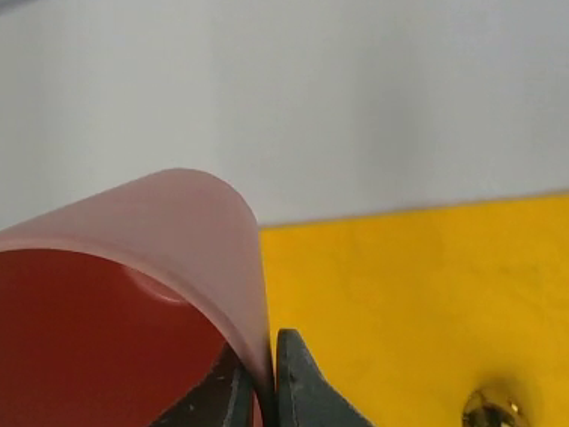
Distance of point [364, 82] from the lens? 41.0 centimetres
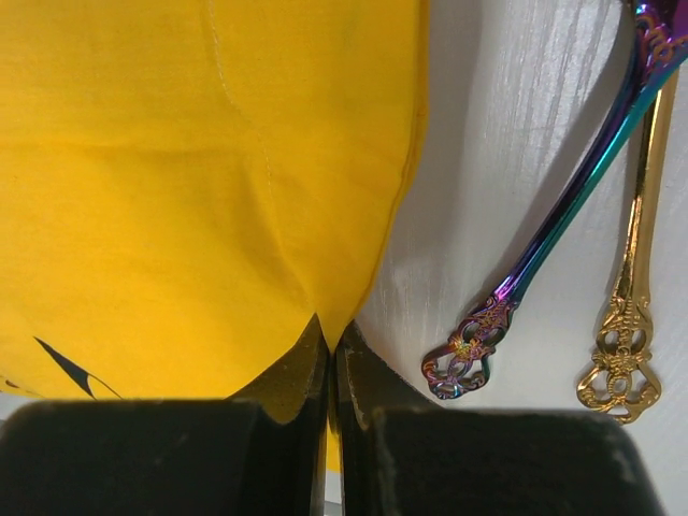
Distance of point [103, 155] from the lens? 13.3 centimetres
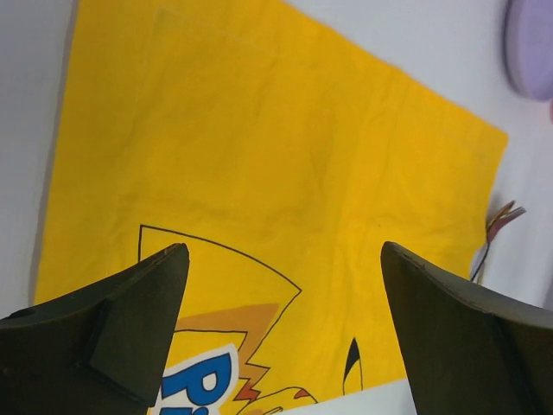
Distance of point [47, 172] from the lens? 21.6 centimetres
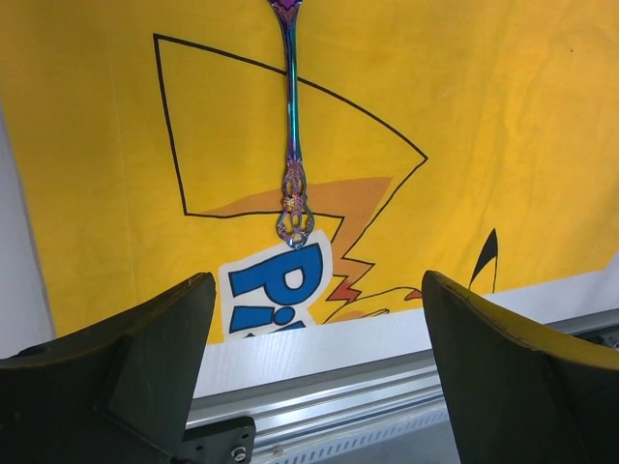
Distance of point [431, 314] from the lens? 13.6 centimetres
